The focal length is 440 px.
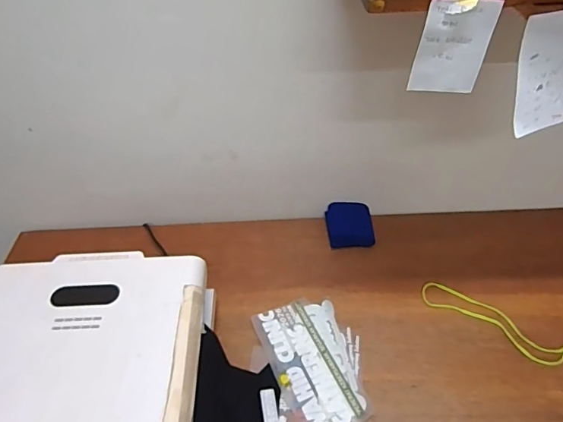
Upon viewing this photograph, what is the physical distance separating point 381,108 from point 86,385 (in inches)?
32.02

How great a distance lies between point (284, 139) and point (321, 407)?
60.2cm

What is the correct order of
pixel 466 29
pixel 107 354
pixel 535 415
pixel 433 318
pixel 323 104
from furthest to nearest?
pixel 323 104 > pixel 433 318 > pixel 535 415 > pixel 107 354 > pixel 466 29

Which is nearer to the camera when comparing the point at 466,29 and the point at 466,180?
the point at 466,29

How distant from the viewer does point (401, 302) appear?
961mm

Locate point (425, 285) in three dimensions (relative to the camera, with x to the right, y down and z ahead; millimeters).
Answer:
(321, 167, 985)

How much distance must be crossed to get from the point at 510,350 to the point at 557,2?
26.12 inches

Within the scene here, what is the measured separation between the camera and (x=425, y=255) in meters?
1.038

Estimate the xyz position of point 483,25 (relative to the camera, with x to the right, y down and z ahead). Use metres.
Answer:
(0.218, -0.201, 0.479)

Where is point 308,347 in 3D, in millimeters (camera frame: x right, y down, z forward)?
(54, 278, 899)

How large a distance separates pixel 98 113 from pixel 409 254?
0.801 meters

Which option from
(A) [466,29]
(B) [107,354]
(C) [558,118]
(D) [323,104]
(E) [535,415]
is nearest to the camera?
(A) [466,29]

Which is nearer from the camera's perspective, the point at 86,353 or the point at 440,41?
the point at 440,41

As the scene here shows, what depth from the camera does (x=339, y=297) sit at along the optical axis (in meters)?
0.976

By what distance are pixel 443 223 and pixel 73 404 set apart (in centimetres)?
88.7

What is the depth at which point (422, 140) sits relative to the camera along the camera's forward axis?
1.044 meters

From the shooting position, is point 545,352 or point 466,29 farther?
point 545,352

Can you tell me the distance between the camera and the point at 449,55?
1.653ft

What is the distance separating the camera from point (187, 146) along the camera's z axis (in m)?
1.077

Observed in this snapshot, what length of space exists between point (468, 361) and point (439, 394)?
3.63 inches

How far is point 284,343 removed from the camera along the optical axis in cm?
90.1

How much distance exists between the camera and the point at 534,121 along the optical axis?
21.72 inches

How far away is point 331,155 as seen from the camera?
3.604 ft
